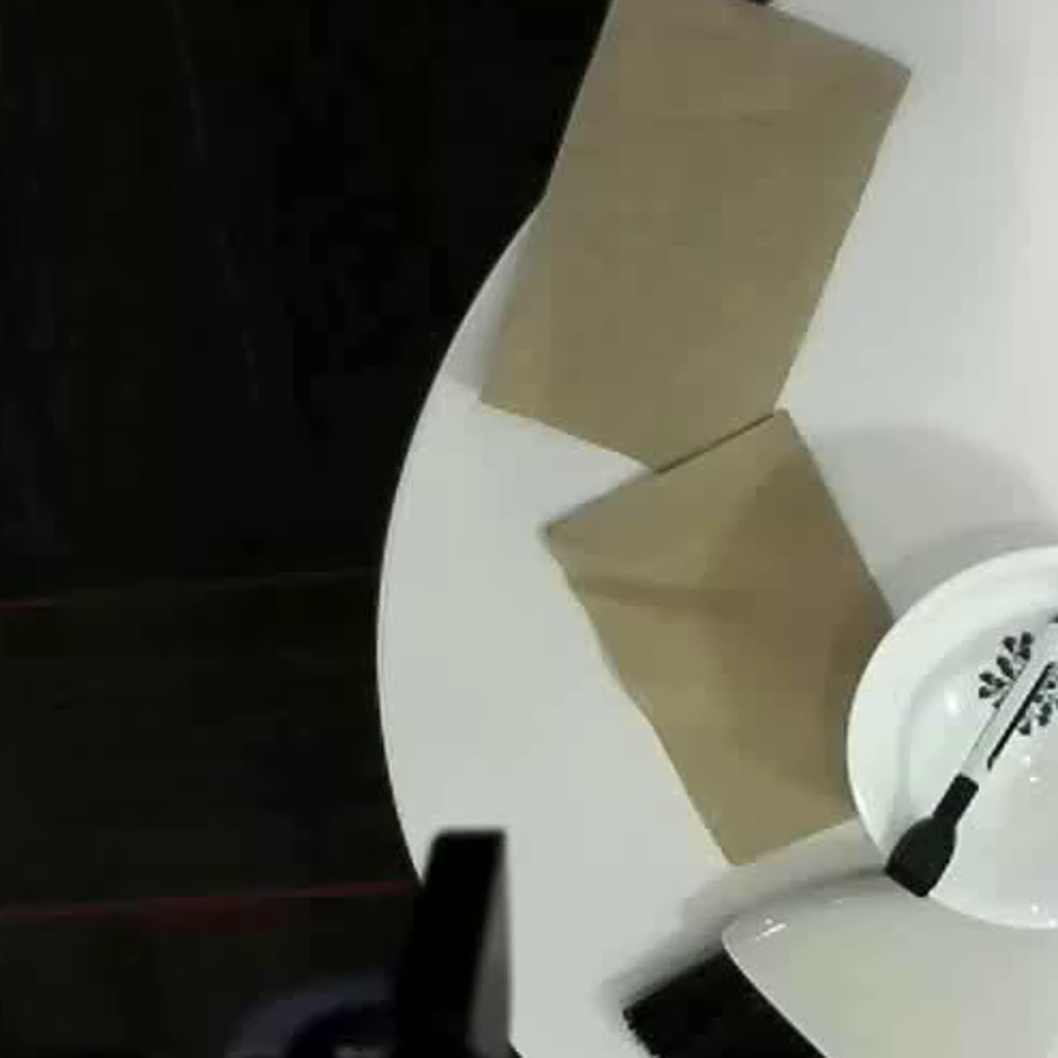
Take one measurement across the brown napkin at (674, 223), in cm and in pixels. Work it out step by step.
Physical size ≈ 10.4 cm
Edges: (551, 175), (824, 283)
Size in pixels = √((824 − 551)² + (283 − 175)²) = 294 px
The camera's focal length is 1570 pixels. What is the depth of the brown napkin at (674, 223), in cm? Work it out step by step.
Distance = focal length × physical size / size in pixels = 1570 × 10.4 / 294 = 55.5 cm
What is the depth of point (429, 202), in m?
1.238
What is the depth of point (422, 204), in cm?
123.8
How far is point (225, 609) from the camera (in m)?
1.387
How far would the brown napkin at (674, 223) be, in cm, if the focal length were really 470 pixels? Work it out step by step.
Distance = focal length × physical size / size in pixels = 470 × 10.4 / 294 = 16.6 cm
